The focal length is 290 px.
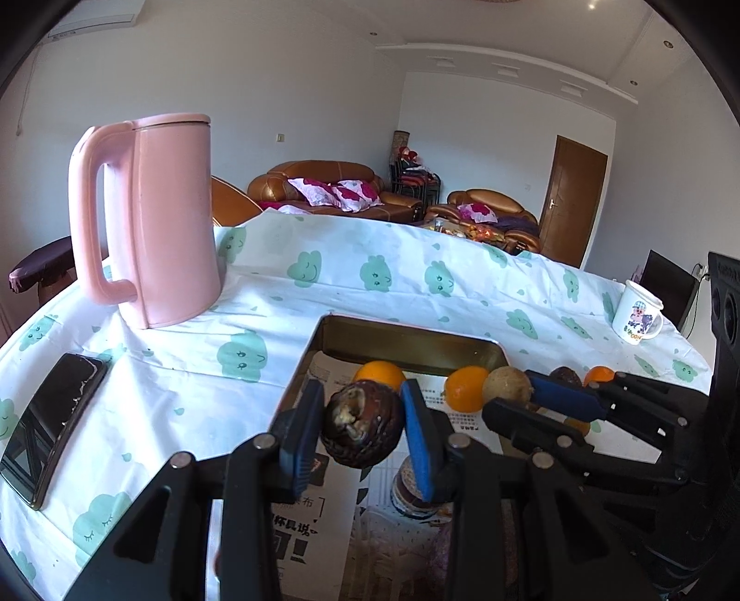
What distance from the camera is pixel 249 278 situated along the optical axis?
0.329 m

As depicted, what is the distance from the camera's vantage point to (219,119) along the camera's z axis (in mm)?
1736

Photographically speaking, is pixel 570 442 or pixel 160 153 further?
pixel 160 153

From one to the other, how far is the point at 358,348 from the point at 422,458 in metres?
0.167

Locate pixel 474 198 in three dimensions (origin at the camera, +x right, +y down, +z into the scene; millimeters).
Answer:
(1595, -1682, 3547)

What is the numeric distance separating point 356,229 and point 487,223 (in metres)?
3.302

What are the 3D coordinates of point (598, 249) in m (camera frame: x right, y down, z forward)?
(3.432, -0.966, 2.945)

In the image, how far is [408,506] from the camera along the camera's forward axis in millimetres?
123

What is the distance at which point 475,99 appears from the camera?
3.174 m

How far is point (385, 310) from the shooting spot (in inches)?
12.93

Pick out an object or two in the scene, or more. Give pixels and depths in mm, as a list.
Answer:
- tin (407, 340): 227 mm
- dark wrinkled fruit (360, 425): 97 mm

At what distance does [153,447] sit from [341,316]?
0.172m

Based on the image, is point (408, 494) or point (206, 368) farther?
point (206, 368)

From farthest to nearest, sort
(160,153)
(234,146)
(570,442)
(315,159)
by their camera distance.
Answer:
(315,159)
(234,146)
(160,153)
(570,442)

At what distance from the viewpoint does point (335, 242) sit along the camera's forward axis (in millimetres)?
389

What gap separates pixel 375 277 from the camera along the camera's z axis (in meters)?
0.386

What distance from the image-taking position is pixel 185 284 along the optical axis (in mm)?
253

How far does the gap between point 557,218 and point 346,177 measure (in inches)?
122.48
